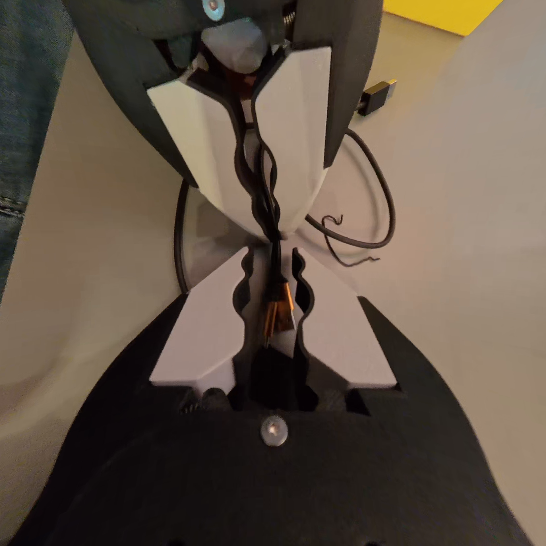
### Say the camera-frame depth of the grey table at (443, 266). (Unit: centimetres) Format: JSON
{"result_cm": 18.0}

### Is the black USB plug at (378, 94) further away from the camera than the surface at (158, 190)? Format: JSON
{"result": true}

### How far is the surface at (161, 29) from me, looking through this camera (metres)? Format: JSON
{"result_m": 0.066}

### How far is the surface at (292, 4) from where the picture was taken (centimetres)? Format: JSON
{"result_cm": 6.8}

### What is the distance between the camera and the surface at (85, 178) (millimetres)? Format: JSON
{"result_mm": 143}

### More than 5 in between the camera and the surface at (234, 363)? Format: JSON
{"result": false}

